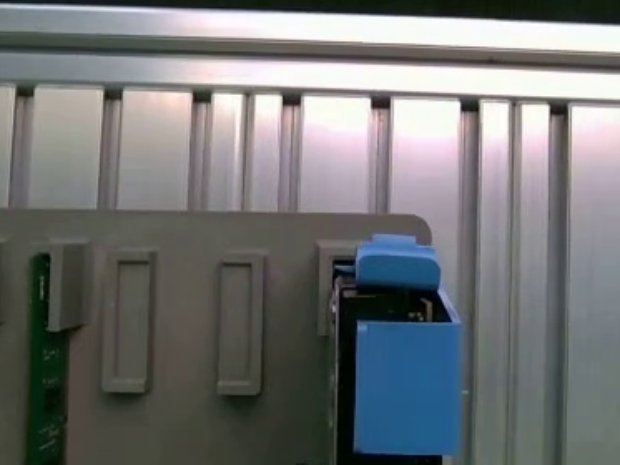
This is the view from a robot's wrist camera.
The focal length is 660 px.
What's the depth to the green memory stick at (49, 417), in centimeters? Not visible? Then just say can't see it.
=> About 26.9 centimeters
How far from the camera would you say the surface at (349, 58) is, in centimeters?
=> About 29.1 centimeters
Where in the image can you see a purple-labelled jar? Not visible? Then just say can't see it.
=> can't see it
